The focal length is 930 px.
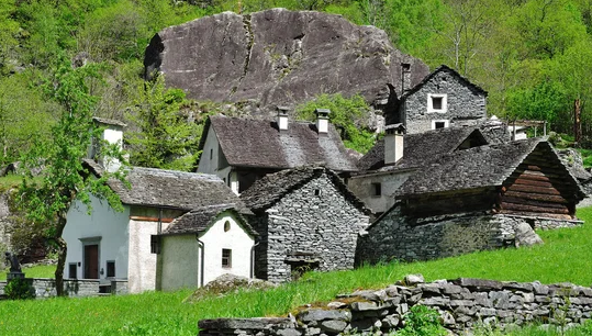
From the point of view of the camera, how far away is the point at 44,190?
117 ft

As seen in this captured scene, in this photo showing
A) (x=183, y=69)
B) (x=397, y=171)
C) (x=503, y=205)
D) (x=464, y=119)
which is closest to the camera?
(x=503, y=205)

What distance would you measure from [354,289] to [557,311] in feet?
12.2

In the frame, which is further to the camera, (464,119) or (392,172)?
(464,119)

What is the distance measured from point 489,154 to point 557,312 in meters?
22.0

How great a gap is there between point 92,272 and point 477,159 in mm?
16841

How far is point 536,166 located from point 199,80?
39.9 meters

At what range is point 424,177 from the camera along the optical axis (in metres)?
38.9

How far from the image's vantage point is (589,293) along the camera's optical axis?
17180mm

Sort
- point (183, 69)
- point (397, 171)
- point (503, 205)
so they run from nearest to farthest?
point (503, 205) → point (397, 171) → point (183, 69)

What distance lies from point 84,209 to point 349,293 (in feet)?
90.7

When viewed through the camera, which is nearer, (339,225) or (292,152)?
(339,225)

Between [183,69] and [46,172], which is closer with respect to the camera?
[46,172]

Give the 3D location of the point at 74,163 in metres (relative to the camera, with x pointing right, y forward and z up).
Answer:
(-8.37, 35.01, 0.19)

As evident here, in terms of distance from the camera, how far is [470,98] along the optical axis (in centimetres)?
6198

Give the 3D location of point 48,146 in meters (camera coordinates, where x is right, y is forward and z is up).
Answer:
(-9.37, 35.18, 0.81)

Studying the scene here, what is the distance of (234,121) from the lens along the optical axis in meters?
50.6

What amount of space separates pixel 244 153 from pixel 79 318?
25.1 m

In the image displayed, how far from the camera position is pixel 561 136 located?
244 feet

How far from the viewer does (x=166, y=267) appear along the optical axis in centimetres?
3790

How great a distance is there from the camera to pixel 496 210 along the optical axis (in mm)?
35652

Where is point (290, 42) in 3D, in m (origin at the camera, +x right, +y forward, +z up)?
(-0.43, 73.35, 9.91)

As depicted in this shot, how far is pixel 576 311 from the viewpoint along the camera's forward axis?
16.8 meters
